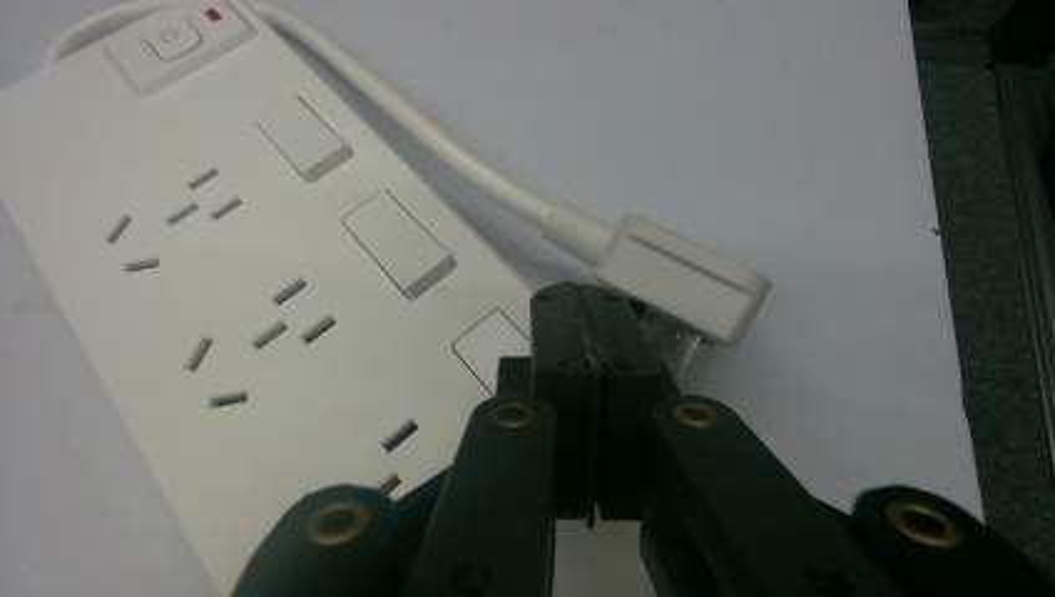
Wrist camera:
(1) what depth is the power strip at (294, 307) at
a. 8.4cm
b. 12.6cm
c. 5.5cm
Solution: b.
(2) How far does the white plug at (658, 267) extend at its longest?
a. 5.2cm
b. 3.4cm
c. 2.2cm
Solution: a.
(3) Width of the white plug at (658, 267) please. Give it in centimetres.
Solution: 1.6cm
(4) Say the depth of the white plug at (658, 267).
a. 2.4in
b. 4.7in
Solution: b.
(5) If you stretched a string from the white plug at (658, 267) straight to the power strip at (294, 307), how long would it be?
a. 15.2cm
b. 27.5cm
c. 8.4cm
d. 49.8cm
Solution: c.
